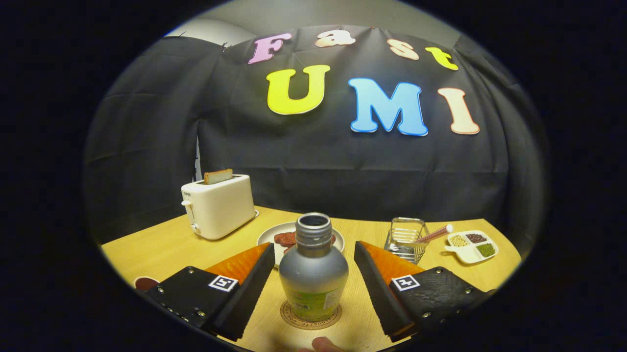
In the real scene, the point at 453,154 and the point at 446,159 are separated by 48 mm, point to point.
The range from the camera to the point at 187,172 is 733 mm.
The point at 293,85 has a depth from the camera of 594 mm.
Of the point at 453,154 and the point at 238,150, the camera is closer to the point at 453,154.
